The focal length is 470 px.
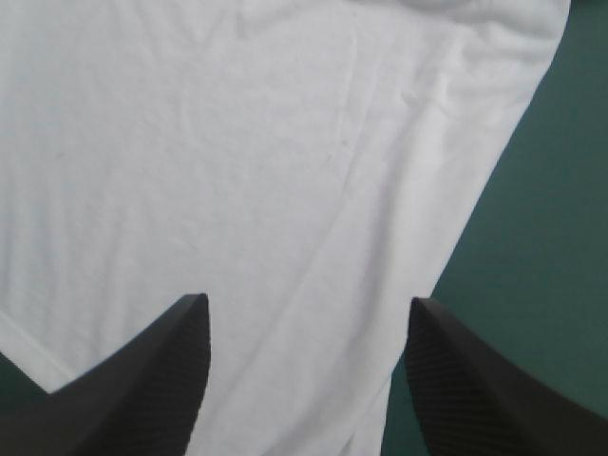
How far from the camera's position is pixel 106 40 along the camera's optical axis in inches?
14.46

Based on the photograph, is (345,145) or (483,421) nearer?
(483,421)

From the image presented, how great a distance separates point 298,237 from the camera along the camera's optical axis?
31.6cm

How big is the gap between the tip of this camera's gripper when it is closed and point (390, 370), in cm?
19.6

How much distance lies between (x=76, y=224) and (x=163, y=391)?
302mm

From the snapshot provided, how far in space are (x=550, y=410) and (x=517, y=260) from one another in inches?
9.49

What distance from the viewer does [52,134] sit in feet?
1.199

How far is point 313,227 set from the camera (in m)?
0.315

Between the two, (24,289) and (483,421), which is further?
(24,289)

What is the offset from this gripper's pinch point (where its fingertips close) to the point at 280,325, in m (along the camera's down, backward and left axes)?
(0.048, -0.193, 0.016)

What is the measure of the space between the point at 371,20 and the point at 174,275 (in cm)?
22.8

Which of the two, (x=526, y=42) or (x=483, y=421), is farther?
(x=526, y=42)

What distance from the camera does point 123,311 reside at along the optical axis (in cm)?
33.9

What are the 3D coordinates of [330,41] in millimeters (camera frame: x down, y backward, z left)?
(-117, -333, -19)

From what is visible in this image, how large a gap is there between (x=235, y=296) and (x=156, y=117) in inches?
5.74

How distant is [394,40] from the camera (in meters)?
0.328

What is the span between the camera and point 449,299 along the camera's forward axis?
0.296 metres

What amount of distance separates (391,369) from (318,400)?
0.171ft

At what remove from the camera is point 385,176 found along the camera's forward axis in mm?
312

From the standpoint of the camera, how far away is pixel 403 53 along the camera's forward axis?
0.325 meters

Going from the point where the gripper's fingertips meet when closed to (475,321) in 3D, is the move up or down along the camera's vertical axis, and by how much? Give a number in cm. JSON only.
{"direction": "down", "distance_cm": 3.9}

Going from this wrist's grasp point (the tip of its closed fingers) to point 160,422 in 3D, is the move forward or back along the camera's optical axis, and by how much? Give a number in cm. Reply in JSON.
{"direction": "back", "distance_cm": 3.6}

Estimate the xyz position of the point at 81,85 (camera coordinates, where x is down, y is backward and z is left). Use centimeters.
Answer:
(-9.4, -36.6, 17.1)

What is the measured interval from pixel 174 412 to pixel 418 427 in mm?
240

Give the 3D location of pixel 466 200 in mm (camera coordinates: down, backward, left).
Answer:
(-3, -300, -105)
